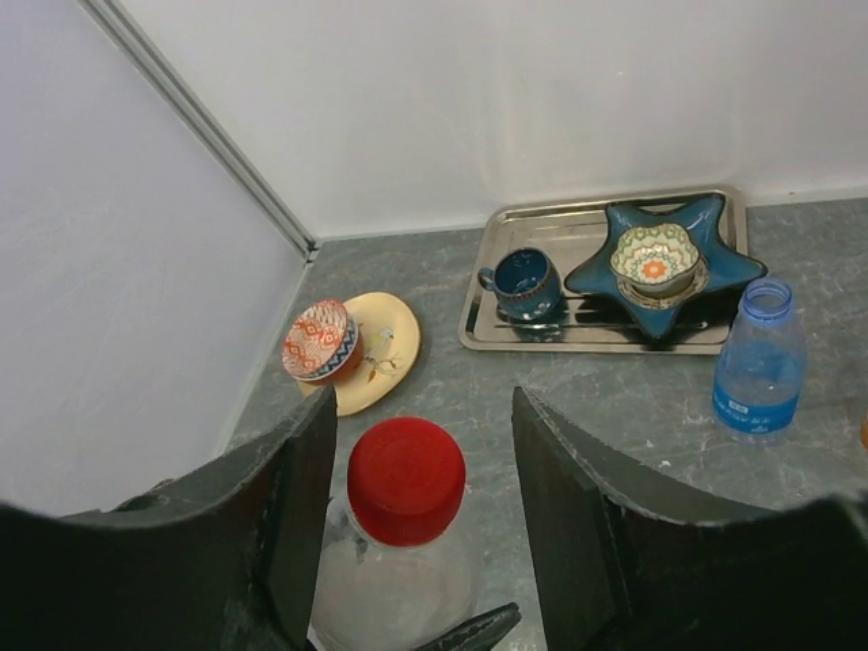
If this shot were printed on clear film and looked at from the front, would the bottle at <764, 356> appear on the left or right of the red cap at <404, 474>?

right

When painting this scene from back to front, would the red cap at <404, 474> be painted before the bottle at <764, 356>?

no

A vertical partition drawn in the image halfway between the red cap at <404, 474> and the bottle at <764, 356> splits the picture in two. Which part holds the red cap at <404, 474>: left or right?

left

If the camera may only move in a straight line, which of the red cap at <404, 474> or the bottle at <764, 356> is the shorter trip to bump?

the red cap

